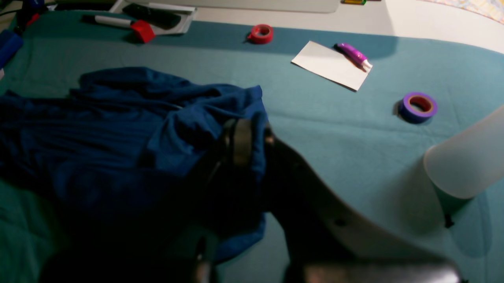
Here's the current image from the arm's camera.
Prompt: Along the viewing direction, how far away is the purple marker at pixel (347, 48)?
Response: Estimated at 41.8 cm.

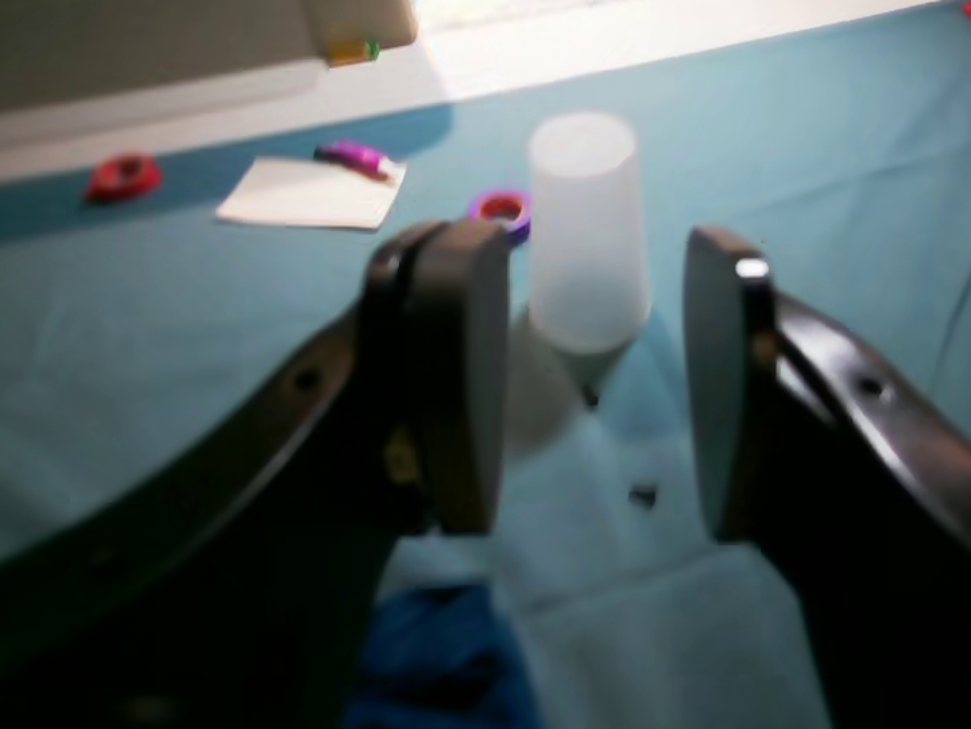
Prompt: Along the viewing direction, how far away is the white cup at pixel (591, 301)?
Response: Estimated at 45.0 cm.

